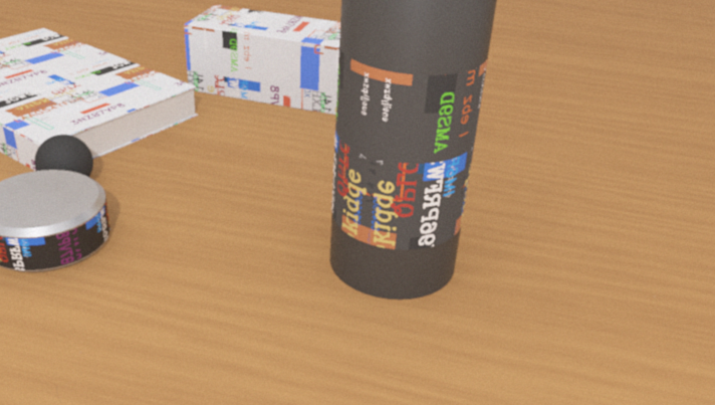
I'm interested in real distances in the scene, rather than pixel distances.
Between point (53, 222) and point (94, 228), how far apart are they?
2.9 cm

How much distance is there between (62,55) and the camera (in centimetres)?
73.9

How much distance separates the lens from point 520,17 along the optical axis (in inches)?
40.60

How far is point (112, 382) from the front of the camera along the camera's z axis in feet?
1.332

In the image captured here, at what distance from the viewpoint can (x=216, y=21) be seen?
0.730 meters

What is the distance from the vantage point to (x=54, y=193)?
50.5cm

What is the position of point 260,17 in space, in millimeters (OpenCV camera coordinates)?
(-98, -186, 749)

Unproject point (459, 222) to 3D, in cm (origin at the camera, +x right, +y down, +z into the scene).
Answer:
(6.6, 1.3, 48.0)

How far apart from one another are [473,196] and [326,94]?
0.194m

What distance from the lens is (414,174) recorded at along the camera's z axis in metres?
0.435

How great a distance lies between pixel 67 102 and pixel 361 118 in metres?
0.338

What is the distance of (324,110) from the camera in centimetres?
72.4

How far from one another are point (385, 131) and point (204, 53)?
364mm

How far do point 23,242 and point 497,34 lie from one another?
0.676 m

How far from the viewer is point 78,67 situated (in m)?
0.714

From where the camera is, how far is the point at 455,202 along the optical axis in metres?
0.462

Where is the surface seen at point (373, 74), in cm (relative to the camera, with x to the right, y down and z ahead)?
(0.9, -7.0, 41.1)

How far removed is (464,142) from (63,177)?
0.937ft
